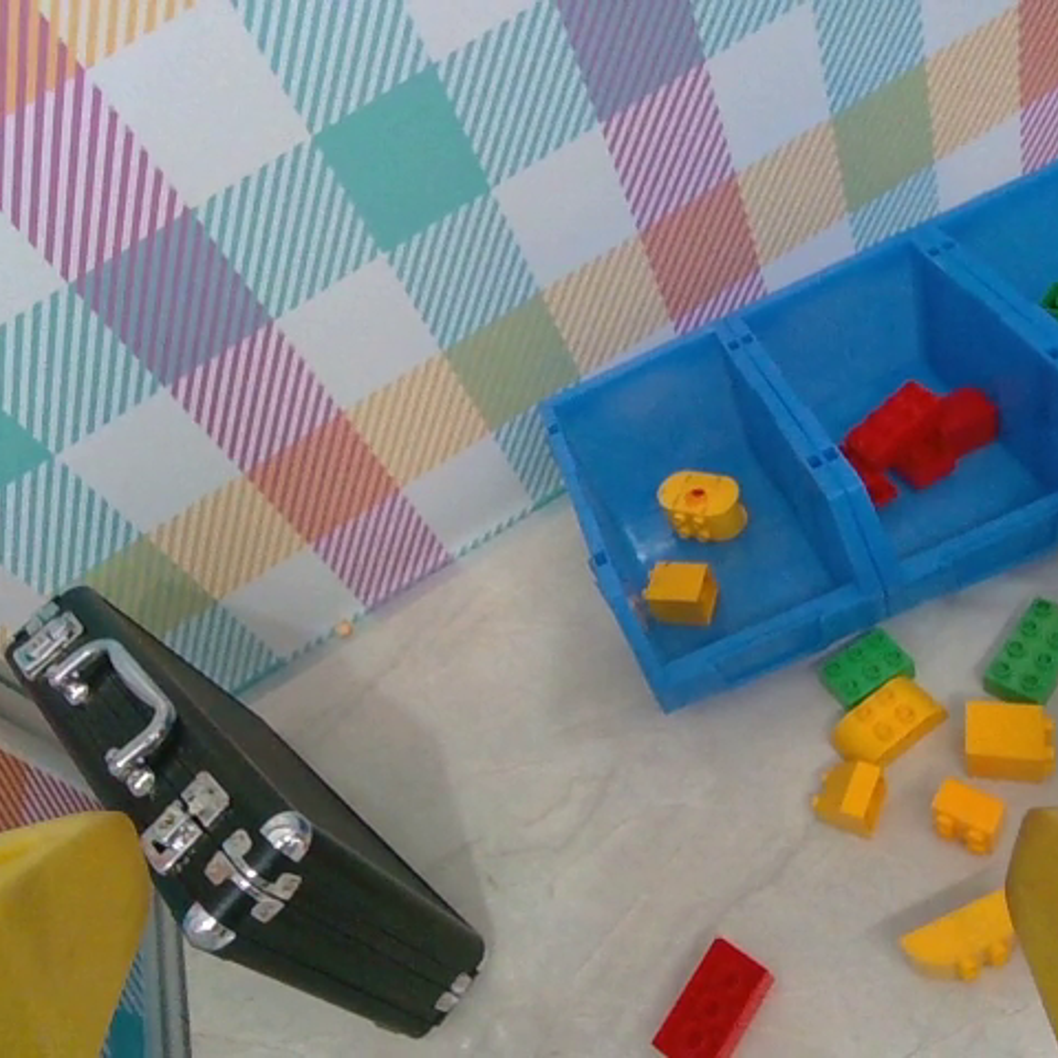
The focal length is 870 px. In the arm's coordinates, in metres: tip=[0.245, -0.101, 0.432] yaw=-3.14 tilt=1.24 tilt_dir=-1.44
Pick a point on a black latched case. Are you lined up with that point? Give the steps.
Black latched case: pixel (278, 882)
Going straight down, the gripper lands: below the picture
Offset right in the picture ≈ -0.212 m
Offset up in the picture ≈ 0.107 m
Picture right, in the arm's axes = (cos(yaw), sin(yaw)) = (cos(-3.14), sin(-3.14)) = (-1.000, -0.002)
Picture up, in the arm's axes = (-sin(yaw), cos(yaw)) = (0.002, -1.000)
Move = offset right · picture right + offset up · picture up = -0.212 · (-1.000, -0.002) + 0.107 · (0.002, -1.000) = (0.212, -0.107) m
Goal = tip + move = (0.245, -0.101) + (0.212, -0.107) = (0.457, -0.208) m
Length of the move = √(0.212² + (-0.107)²) = 0.237 m
Lined up (within 0.02 m)? 0.237 ≥ 0.02, so no
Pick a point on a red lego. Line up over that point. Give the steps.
Red lego: pixel (708, 1019)
Going straight down, the gripper lands: below the picture
Offset right in the picture ≈ -0.071 m
Offset up in the picture ≈ 0.085 m
Picture right, in the arm's axes = (cos(yaw), sin(yaw)) = (cos(-3.14), sin(-3.14)) = (-1.000, -0.002)
Picture up, in the arm's axes = (-sin(yaw), cos(yaw)) = (0.002, -1.000)
Move = offset right · picture right + offset up · picture up = -0.071 · (-1.000, -0.002) + 0.085 · (0.002, -1.000) = (0.071, -0.085) m
Goal = tip + move = (0.245, -0.101) + (0.071, -0.085) = (0.316, -0.186) m
Length of the move = √(0.071² + (-0.085)²) = 0.111 m
Lined up to begin with (within 0.02 m)? 0.111 ≥ 0.02, so no
